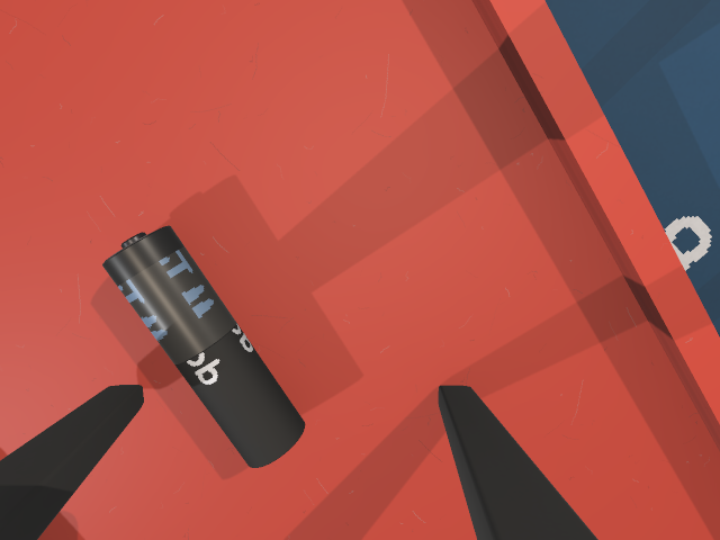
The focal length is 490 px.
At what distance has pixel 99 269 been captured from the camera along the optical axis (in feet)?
0.340

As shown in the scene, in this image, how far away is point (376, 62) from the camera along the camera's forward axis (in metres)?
0.092

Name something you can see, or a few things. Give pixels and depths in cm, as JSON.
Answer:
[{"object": "tray", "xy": [345, 266], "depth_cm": 10.2}, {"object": "battery", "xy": [206, 344], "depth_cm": 9.2}]

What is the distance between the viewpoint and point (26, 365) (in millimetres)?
110

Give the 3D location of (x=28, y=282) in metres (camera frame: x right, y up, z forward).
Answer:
(-0.071, -0.003, 0.105)

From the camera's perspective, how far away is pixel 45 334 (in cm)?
10.8

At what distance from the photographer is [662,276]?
0.298 feet

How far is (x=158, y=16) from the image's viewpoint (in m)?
0.091

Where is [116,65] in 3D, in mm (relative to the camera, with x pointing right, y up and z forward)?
(-46, 39, 94)

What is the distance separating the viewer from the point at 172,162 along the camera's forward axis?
98 mm

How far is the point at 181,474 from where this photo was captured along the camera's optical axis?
0.116m
